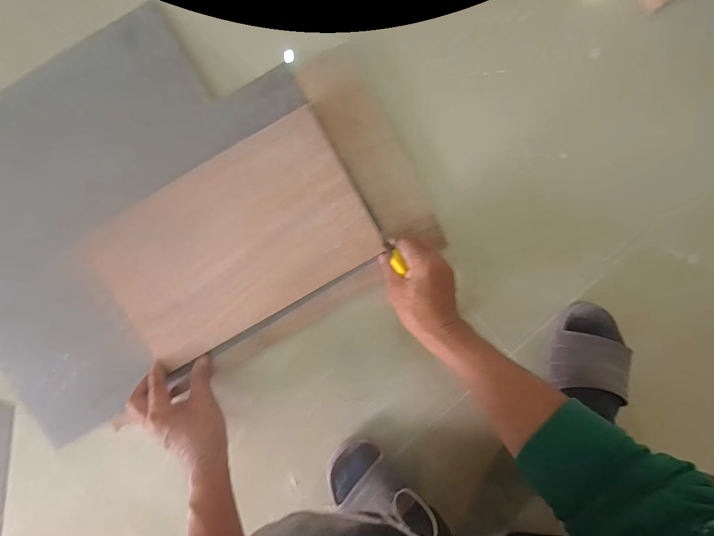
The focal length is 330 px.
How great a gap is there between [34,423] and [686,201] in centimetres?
106.7

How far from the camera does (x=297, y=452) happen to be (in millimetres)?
488

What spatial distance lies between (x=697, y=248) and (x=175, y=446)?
0.837m

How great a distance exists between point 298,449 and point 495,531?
0.318m

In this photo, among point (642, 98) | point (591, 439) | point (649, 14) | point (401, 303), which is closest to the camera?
point (591, 439)

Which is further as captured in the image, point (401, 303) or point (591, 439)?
point (401, 303)

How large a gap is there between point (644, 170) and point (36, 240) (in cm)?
95.3

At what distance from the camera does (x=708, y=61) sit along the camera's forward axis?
0.511 metres

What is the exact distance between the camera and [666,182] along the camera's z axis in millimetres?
582

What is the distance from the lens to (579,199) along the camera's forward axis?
2.323 ft

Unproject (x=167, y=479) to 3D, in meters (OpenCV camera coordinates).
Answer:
(-0.284, 0.317, 0.496)

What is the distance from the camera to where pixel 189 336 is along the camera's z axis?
428mm

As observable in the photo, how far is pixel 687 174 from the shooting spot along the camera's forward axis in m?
0.555

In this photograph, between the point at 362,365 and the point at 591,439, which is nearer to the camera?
the point at 591,439

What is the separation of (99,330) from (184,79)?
13.56 inches

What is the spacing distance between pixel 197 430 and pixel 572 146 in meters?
0.841

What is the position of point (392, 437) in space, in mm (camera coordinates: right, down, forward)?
(53, 250, 487)

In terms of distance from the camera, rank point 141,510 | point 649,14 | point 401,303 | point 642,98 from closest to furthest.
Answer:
point 401,303
point 649,14
point 141,510
point 642,98

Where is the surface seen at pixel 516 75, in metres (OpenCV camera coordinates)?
(0.216, -0.261, 0.449)

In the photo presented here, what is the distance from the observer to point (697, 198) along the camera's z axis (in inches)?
21.65

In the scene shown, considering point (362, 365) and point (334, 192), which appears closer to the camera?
point (334, 192)

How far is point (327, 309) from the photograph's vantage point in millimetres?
461

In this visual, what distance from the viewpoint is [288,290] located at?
431mm
